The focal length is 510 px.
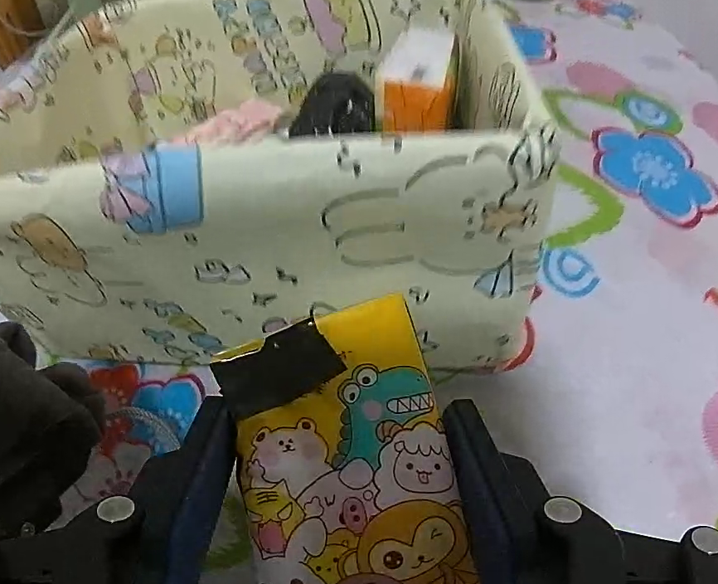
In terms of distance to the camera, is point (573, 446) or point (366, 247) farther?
point (573, 446)

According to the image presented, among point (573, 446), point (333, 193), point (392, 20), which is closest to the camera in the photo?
point (333, 193)

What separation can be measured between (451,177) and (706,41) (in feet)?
2.326

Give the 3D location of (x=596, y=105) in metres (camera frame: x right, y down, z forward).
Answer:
(0.152, -0.117, 0.284)

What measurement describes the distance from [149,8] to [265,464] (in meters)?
0.222

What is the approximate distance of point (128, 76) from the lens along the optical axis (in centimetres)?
23.5

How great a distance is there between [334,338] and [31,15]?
2.230 ft

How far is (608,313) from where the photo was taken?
190 mm

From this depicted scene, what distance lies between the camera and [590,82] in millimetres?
302

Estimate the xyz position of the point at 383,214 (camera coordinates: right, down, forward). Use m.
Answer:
(0.006, -0.018, 0.116)

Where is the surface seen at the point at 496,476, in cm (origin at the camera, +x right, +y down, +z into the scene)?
(2.5, 3.4, 8.7)

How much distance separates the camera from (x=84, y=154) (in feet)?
0.687

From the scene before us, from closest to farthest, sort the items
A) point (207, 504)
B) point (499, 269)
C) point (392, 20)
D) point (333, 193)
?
point (207, 504)
point (333, 193)
point (499, 269)
point (392, 20)

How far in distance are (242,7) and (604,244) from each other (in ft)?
0.662

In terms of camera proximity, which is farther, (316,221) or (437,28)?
(437,28)

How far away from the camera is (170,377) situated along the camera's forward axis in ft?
0.616

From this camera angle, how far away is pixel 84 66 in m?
0.204

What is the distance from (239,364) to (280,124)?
13.9cm

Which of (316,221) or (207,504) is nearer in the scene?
(207,504)

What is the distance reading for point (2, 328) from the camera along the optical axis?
119mm

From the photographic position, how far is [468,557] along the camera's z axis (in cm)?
8.9

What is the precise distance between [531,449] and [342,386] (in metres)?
0.085

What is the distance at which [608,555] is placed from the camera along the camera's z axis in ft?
0.207
